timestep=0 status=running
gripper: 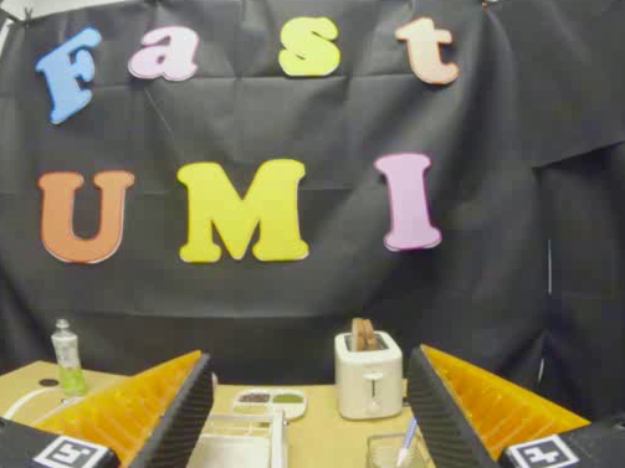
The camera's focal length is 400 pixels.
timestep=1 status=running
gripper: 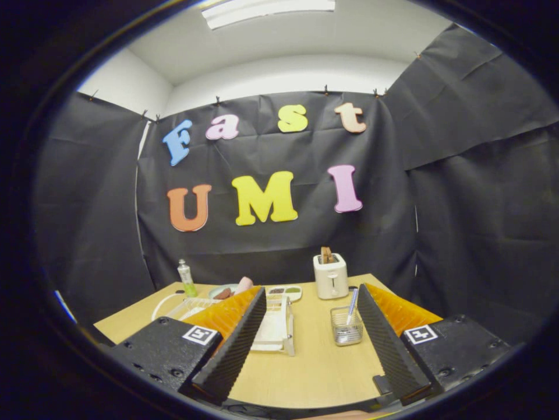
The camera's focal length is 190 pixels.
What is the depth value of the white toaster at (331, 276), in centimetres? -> Roughly 63.0 centimeters
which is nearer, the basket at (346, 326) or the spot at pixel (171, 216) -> The basket at (346, 326)
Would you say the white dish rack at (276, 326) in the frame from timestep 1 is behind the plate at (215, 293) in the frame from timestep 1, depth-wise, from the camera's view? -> No
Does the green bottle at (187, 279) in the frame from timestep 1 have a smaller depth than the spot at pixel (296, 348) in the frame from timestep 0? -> Yes
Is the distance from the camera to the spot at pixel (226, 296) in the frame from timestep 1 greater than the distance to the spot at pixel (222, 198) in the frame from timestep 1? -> No
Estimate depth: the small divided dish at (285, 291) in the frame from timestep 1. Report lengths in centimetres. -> Roughly 74.5 centimeters
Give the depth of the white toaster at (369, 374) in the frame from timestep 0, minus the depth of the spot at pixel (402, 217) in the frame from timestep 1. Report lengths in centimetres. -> -21.9 centimeters
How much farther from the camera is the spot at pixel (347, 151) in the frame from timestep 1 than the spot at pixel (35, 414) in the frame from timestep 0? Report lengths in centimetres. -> 43.3 centimeters
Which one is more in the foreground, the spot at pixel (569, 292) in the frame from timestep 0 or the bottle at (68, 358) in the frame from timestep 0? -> The bottle at (68, 358) in the frame from timestep 0
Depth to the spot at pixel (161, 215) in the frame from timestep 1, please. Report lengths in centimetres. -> Roughly 104.2 centimeters
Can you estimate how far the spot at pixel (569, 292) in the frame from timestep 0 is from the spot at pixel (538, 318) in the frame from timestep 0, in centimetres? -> Roughly 16.2 centimeters
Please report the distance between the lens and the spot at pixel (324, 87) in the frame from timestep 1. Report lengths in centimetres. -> Roughly 107.0 centimeters
